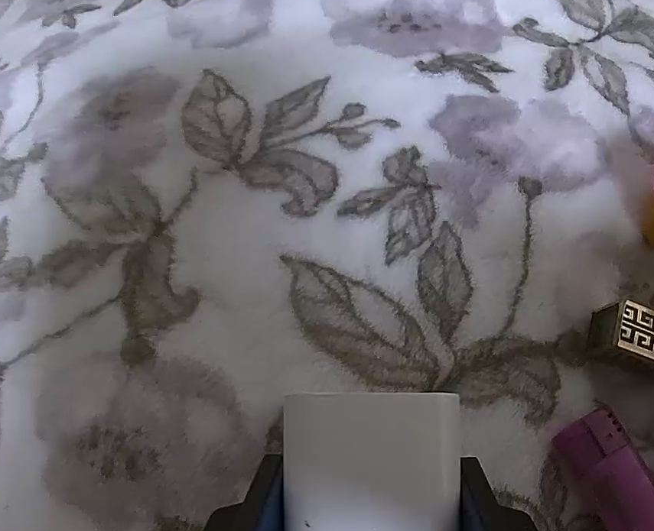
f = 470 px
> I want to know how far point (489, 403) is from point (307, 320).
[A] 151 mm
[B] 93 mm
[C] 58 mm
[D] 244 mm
C
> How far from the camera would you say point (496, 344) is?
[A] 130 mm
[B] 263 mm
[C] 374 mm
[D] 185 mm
A
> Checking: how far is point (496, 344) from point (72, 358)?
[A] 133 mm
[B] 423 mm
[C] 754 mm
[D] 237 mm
A
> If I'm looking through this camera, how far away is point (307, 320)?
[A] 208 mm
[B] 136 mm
B
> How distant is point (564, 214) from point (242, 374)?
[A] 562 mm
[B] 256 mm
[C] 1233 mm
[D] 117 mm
D
